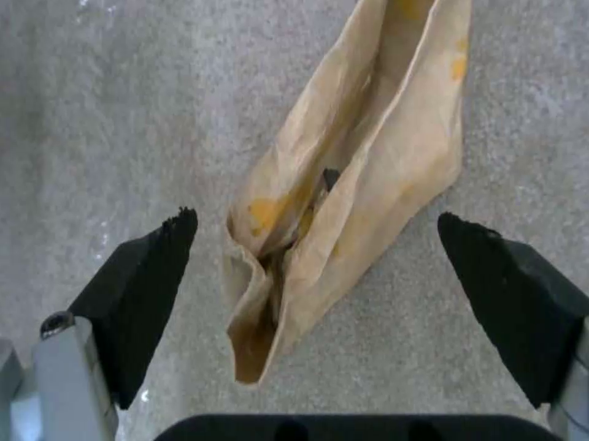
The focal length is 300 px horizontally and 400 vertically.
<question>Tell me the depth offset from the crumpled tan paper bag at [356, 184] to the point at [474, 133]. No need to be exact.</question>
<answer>0.05 m.</answer>
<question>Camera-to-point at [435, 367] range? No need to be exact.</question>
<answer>0.20 m.</answer>
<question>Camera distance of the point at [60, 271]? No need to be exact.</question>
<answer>0.27 m.</answer>
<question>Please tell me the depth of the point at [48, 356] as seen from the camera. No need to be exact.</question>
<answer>0.06 m.</answer>
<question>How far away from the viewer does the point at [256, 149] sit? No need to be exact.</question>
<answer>0.23 m.</answer>
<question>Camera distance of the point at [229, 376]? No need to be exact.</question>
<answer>0.23 m.</answer>
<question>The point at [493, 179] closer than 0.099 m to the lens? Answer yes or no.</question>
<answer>No.</answer>
